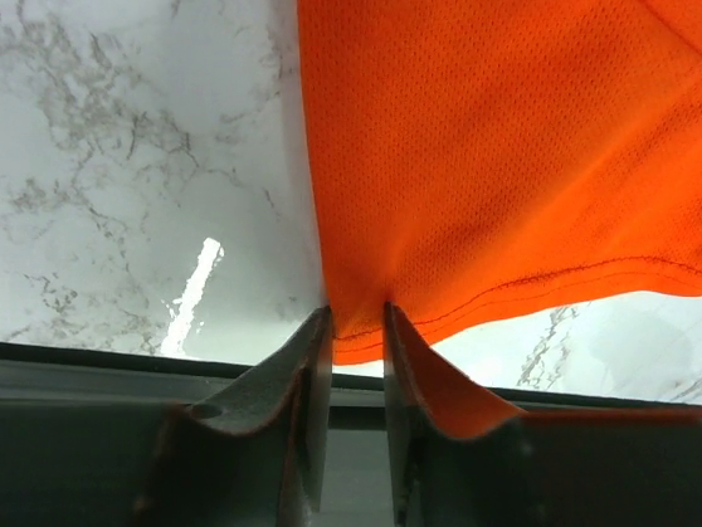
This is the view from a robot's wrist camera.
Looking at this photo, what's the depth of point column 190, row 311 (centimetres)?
13.9 cm

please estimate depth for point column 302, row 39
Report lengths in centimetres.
9.4 cm

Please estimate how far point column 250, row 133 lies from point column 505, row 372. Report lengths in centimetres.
15.6 cm

